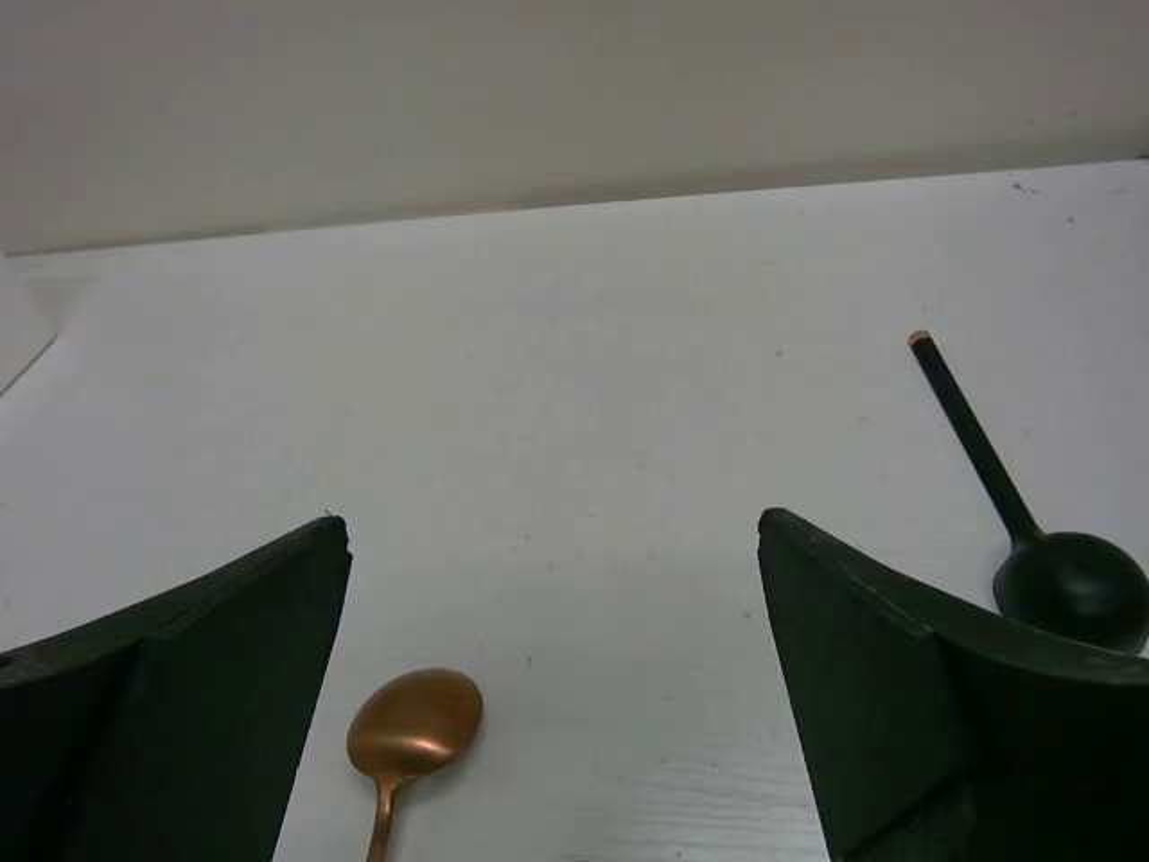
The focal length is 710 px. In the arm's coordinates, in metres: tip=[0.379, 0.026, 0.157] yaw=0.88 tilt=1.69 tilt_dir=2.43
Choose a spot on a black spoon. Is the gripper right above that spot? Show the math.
Black spoon: at (1070, 584)
Going straight down, the gripper lands at: (631, 776)
Error right in the picture ≈ 0.155 m
Error up in the picture ≈ 0.043 m
Picture right, in the arm's axes = (cos(yaw), sin(yaw)) = (cos(0.88), sin(0.88)) = (0.637, 0.771)
Picture up, in the arm's axes = (-sin(yaw), cos(yaw)) = (-0.771, 0.637)
Move = error right × picture right + error up × picture up = 0.155 × (0.637, 0.771) + 0.043 × (-0.771, 0.637) = (0.066, 0.147) m
Target = tip + move = (0.379, 0.026) + (0.066, 0.147) = (0.445, 0.173) m
Distance to move = √(0.066² + 0.147²) = 0.161 m
Lined up (within 0.02 m)? 0.161 ≥ 0.02, so no
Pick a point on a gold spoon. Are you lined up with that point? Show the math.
Gold spoon: at (417, 722)
Going straight down, the gripper lands at: (631, 776)
Error right in the picture ≈ -0.076 m
Error up in the picture ≈ 0.019 m
Picture right, in the arm's axes = (cos(yaw), sin(yaw)) = (cos(0.88), sin(0.88)) = (0.637, 0.771)
Picture up, in the arm's axes = (-sin(yaw), cos(yaw)) = (-0.771, 0.637)
Move = error right × picture right + error up × picture up = -0.076 × (0.637, 0.771) + 0.019 × (-0.771, 0.637) = (-0.063, -0.046) m
Target = tip + move = (0.379, 0.026) + (-0.063, -0.046) = (0.316, -0.020) m
Distance to move = √((-0.063)² + (-0.046)²) = 0.078 m
Lined up (within 0.02 m)? 0.078 ≥ 0.02, so no
